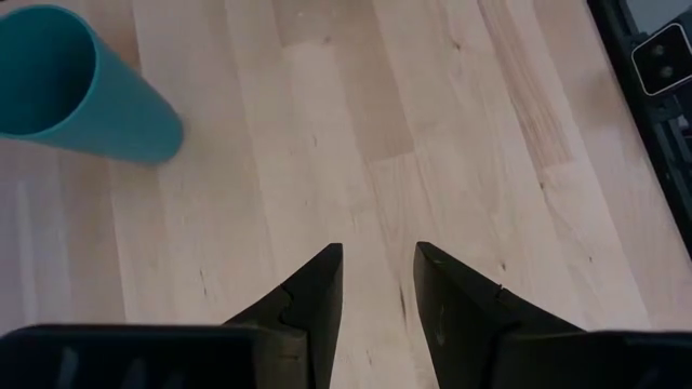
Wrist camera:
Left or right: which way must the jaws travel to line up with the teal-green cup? left
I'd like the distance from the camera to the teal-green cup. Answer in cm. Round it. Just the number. 21
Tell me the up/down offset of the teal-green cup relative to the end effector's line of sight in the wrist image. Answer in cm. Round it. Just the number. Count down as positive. -4
